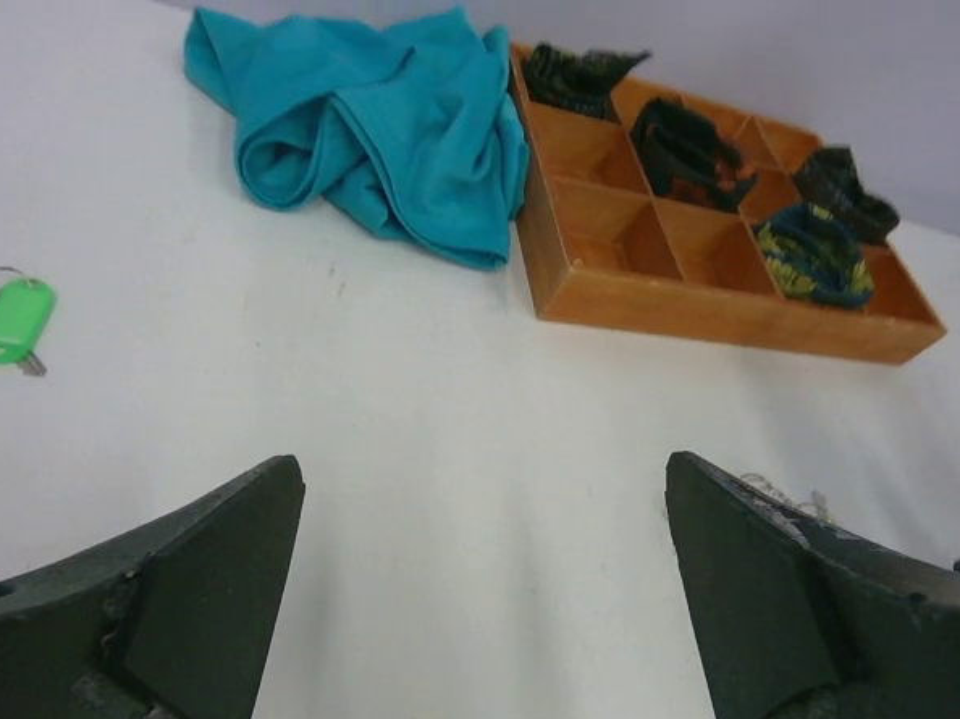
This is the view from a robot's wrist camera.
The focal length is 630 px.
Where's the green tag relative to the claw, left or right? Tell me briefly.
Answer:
For the green tag, it's left.
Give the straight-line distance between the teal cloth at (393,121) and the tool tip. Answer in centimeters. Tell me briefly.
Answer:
Something like 29.1 cm.
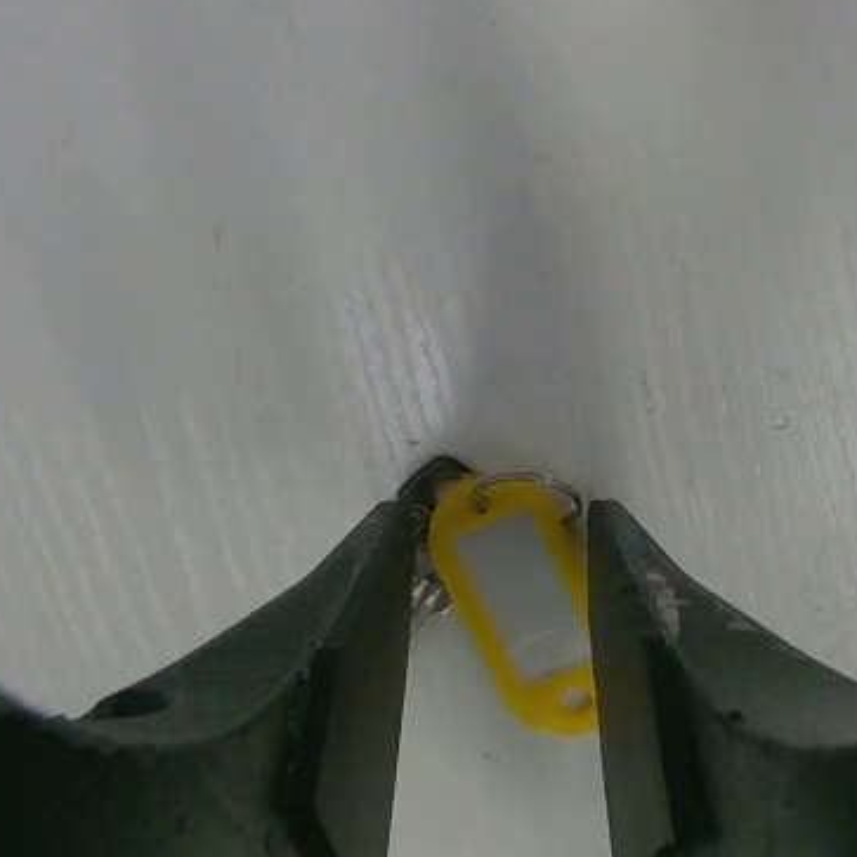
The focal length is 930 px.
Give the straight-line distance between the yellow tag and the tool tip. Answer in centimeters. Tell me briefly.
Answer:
Something like 0.7 cm.
